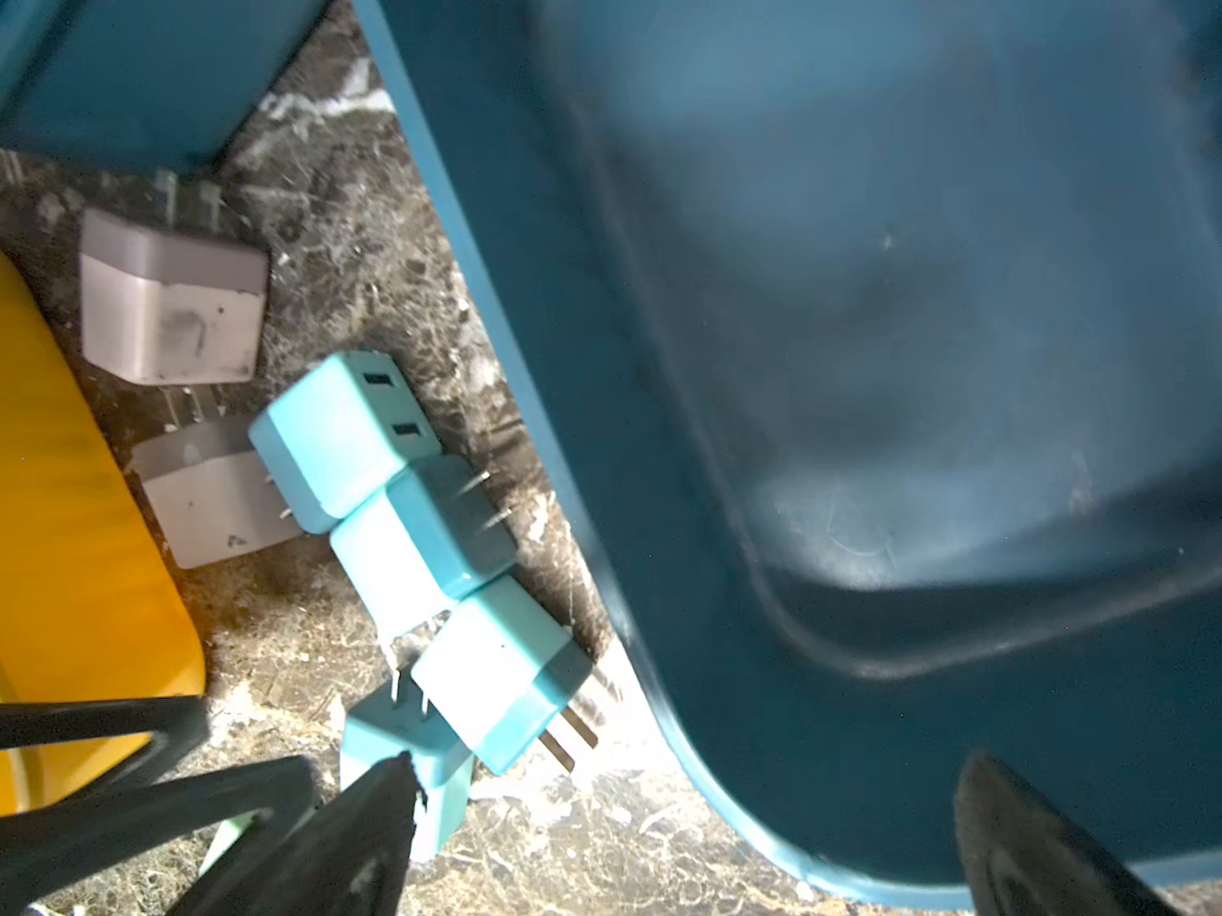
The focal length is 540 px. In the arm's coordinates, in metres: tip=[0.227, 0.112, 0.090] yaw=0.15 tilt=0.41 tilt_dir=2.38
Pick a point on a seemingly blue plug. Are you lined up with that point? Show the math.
Seemingly blue plug: at (502, 671)
Spot straight below the gripper: (704, 719)
Gap right in the image ≈ -0.073 m
Gap up in the image ≈ -0.018 m, after correcting for the viewing angle (in raw pixels, the point is above the landing spot)
Image right, in the arm's axes = (cos(yaw), sin(yaw)) = (cos(0.15), sin(0.15)) = (0.989, 0.149)
Image up, in the arm's axes = (-sin(yaw), cos(yaw)) = (-0.149, 0.989)
Move = gap right * image right + gap up * image up = -0.073 * (0.989, 0.149) + (-0.018) * (-0.149, 0.989) = (-0.070, -0.029) m
Target = tip + move = (0.227, 0.112) + (-0.070, -0.029) = (0.157, 0.083) m
Length of the move = sqrt((-0.070)^2 + (-0.029)^2) = 0.076 m
Lined up (within 0.02 m)? 0.076 >= 0.02, so no
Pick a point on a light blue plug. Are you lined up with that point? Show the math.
Light blue plug: at (336, 437)
Spot straight below the gripper: (704, 719)
Gap right in the image ≈ -0.126 m
Gap up in the image ≈ 0.048 m
Image right, in the arm's axes = (cos(yaw), sin(yaw)) = (cos(0.15), sin(0.15)) = (0.989, 0.149)
Image up, in the arm's axes = (-sin(yaw), cos(yaw)) = (-0.149, 0.989)
Move = gap right * image right + gap up * image up = -0.126 * (0.989, 0.149) + 0.048 * (-0.149, 0.989) = (-0.132, 0.029) m
Target = tip + move = (0.227, 0.112) + (-0.132, 0.029) = (0.095, 0.141) m
Length of the move = sqrt((-0.132)^2 + 0.029^2) = 0.135 m
Lined up (within 0.02 m)? 0.135 >= 0.02, so no
